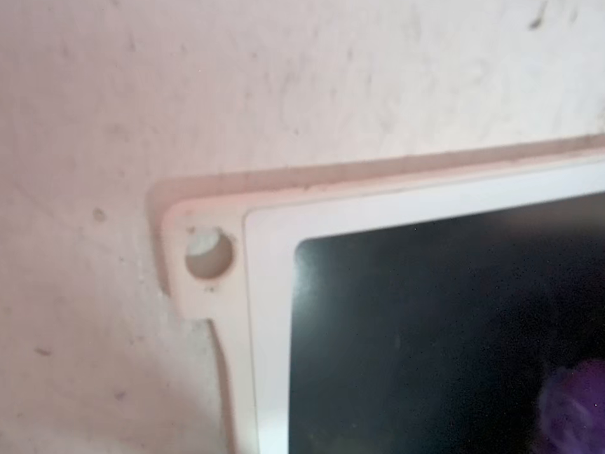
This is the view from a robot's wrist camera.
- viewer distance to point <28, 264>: 0.058 m
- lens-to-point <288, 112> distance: 0.066 m
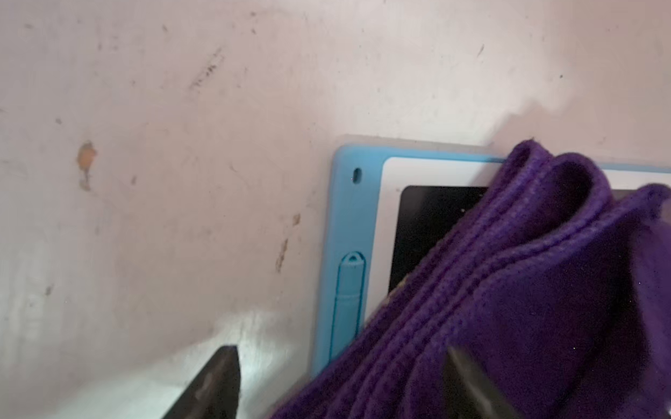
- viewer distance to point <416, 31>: 0.111 m
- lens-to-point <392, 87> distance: 0.113 m
